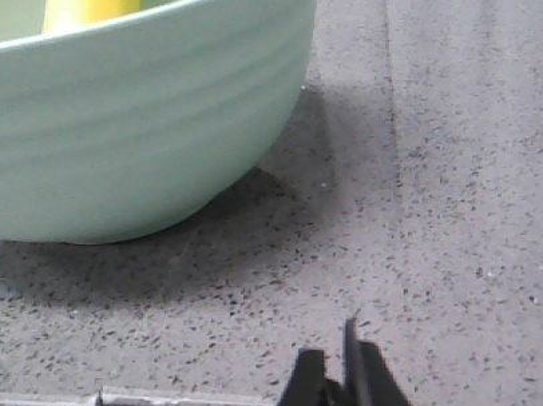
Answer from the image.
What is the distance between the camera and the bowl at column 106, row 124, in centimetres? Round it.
20 centimetres.

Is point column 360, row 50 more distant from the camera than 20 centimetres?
Yes.

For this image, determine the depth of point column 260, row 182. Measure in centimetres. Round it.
29 centimetres.

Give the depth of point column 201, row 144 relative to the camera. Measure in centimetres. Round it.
22 centimetres.

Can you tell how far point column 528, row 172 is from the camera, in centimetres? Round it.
26 centimetres.

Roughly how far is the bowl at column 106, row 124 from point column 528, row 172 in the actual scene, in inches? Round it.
7 inches.

